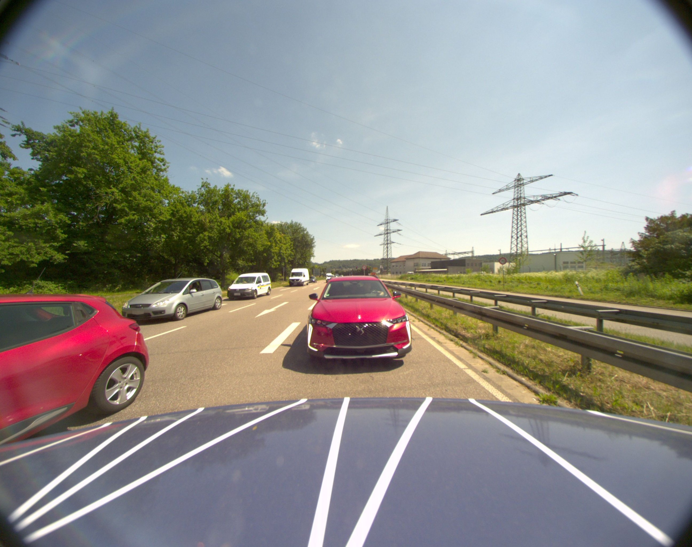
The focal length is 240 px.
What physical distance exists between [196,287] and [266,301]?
5.12 m

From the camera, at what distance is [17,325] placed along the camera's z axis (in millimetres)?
2185

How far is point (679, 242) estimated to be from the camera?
1786 centimetres

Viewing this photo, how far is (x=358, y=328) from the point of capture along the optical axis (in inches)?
150

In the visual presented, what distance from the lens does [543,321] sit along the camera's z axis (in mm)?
7680

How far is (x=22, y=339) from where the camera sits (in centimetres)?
260

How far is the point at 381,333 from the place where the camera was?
374 cm

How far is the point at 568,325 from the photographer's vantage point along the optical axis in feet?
23.1

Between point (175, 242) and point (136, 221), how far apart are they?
5974 millimetres

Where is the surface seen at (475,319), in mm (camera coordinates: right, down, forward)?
(2843, 967, 5407)

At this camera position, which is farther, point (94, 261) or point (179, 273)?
point (179, 273)

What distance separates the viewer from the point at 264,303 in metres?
15.0

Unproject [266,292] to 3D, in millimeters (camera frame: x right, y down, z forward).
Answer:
(-6239, 1279, 18732)

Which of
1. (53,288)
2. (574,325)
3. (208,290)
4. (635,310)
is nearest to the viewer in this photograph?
(574,325)

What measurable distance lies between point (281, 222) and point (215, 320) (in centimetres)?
5005

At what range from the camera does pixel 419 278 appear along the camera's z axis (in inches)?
2234

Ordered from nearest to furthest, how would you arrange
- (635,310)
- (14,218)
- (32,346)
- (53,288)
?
(32,346) → (635,310) → (14,218) → (53,288)

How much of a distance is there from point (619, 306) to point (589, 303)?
1235 millimetres

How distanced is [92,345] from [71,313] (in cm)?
44

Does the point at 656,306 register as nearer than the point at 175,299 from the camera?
No

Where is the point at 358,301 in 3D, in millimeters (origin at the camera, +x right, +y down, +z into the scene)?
(283, 622, 6003)

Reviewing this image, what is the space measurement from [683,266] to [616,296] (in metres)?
8.34
